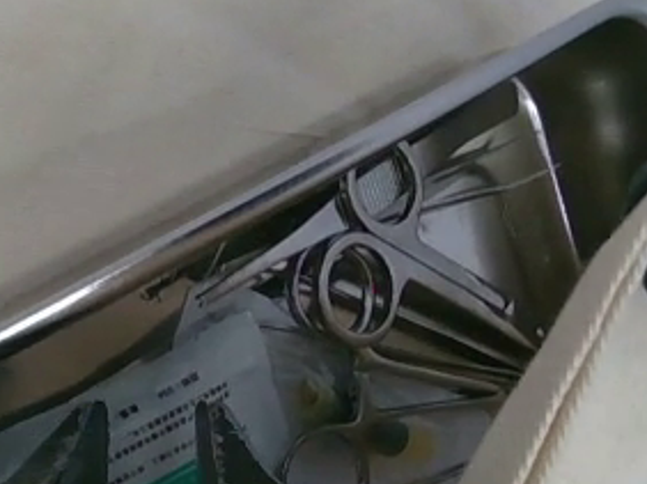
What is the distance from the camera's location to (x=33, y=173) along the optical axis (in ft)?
0.571

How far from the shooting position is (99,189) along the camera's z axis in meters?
0.183

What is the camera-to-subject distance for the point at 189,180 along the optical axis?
0.649ft

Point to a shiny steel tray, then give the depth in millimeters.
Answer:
(145, 283), 186 millimeters

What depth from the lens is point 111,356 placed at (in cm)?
17.9

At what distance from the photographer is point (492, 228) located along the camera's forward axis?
26.0 centimetres

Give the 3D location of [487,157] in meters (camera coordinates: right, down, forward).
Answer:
(0.045, -0.024, 0.261)

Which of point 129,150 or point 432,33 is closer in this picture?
point 129,150

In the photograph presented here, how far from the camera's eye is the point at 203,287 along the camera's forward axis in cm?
19.3

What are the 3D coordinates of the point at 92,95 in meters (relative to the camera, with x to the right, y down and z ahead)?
(-0.048, -0.031, 0.183)

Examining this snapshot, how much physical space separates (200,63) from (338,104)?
0.041 metres

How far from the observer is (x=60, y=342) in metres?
0.173

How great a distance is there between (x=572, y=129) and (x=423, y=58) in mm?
60

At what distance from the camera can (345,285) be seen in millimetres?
213

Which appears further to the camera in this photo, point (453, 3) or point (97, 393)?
point (453, 3)

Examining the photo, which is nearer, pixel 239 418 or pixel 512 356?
pixel 239 418

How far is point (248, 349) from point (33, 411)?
0.050 m

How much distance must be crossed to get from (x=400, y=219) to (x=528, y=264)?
5.7 cm
